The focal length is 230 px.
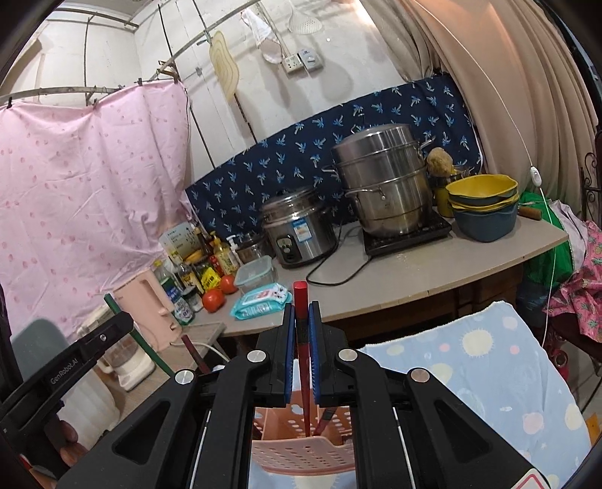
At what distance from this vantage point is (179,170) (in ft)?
3.481

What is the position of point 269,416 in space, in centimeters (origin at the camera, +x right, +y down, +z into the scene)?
(-4.0, 19.5, 22.5)

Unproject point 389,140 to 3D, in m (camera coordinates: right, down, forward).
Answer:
(0.239, -0.309, 0.555)

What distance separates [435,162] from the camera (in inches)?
25.41

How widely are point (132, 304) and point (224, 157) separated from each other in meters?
0.893

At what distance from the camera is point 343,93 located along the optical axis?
90.1 centimetres

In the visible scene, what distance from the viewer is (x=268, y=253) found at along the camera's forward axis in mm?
1054

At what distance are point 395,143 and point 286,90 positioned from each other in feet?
2.323

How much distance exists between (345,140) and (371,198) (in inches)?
7.33

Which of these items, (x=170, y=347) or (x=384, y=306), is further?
(x=170, y=347)

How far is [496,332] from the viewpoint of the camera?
0.961 feet

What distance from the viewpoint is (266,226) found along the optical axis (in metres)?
0.837

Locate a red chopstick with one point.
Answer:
[300,305]

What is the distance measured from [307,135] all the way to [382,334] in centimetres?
82.5

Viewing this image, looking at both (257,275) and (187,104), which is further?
(187,104)

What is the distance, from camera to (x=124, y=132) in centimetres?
74.4

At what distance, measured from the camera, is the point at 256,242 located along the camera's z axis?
1045mm

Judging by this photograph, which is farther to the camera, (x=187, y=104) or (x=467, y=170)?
(x=187, y=104)
